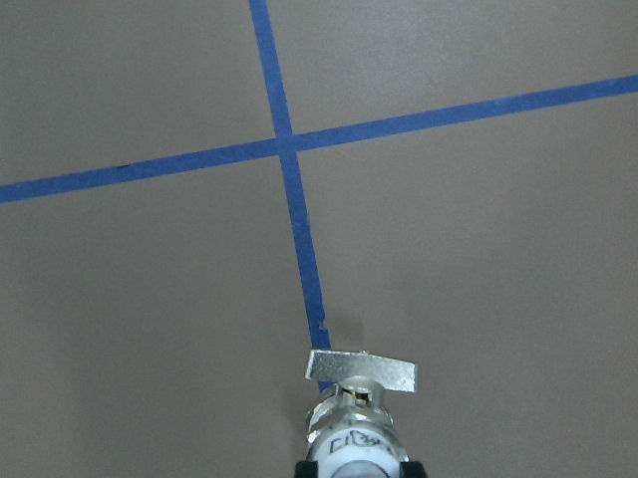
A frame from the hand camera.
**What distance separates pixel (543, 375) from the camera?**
24 cm.

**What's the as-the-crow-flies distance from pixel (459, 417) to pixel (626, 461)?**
9 cm.

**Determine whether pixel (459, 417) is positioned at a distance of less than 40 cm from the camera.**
Yes.

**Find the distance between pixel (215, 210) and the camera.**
25 cm.

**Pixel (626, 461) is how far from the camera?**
24 cm.

